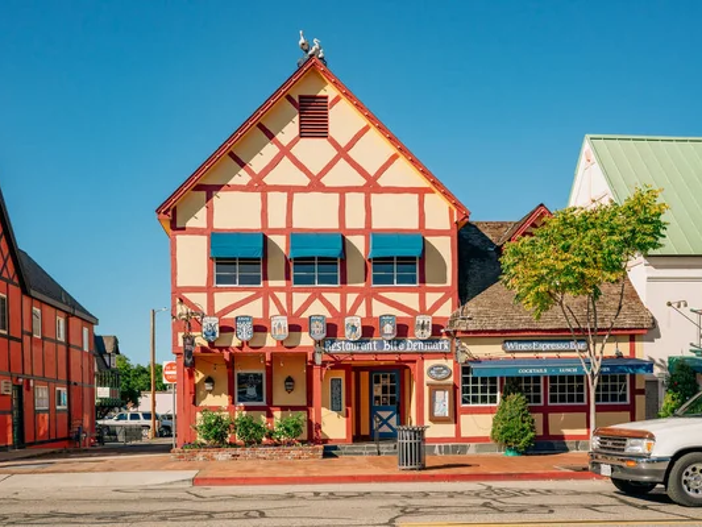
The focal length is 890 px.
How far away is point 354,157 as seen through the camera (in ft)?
83.0

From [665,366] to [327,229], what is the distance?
10.2 m

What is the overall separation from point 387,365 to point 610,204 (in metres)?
7.86

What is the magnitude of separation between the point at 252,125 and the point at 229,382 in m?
7.20

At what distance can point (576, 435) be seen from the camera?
25086mm

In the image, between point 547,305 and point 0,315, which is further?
point 0,315

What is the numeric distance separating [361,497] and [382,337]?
9253 mm

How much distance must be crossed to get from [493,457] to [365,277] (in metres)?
5.99

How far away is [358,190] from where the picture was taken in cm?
2519

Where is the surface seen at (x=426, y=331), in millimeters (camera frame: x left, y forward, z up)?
(-2074, 24645, -1874)

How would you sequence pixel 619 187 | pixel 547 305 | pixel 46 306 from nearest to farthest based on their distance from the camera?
pixel 547 305 → pixel 619 187 → pixel 46 306

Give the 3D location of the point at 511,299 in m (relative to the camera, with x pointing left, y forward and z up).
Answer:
(-4.58, 25.48, -1.03)

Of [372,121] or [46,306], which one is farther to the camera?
[46,306]

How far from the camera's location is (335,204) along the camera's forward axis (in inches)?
989

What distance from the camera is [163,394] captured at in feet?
220

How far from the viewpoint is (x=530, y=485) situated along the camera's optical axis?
1809 cm

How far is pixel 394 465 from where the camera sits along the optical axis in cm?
2132

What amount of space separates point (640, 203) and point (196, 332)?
39.4ft

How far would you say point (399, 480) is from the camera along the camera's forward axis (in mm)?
19269

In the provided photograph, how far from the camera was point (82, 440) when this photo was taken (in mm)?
39195

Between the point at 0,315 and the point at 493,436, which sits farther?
the point at 0,315

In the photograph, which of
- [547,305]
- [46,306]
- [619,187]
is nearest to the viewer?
[547,305]

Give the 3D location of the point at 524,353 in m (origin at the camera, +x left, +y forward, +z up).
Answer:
(-4.84, 24.88, -2.51)
